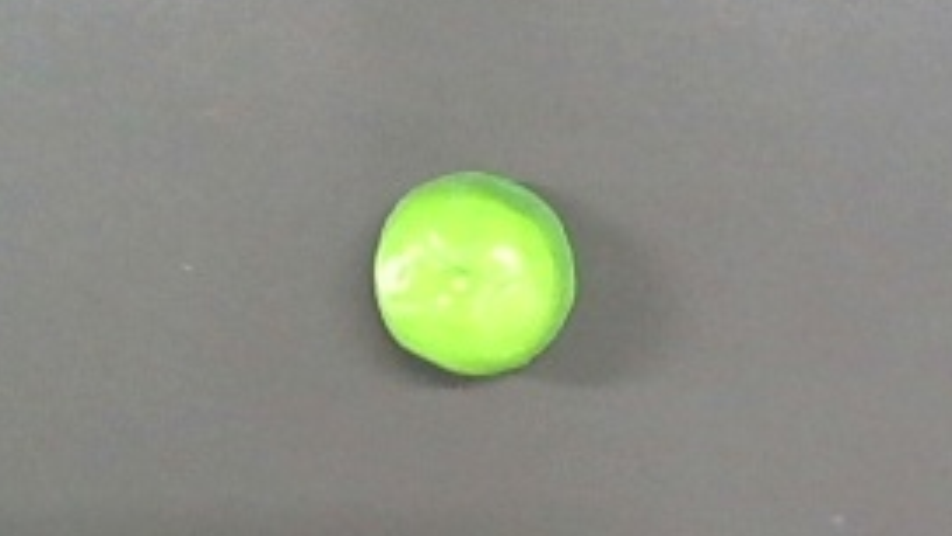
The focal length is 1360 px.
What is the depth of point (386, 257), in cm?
50.7
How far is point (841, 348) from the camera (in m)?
0.560
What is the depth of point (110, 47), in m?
0.543
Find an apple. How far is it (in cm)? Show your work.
Location: (477, 271)
Edge pixels: (372, 275), (575, 275)
Size in the image = 575 - 372 = 203 px
True size ~ 7.6 cm
Depth = focal length * true size / size in the image = 1360 * 7.6 / 203 = 50.9 cm
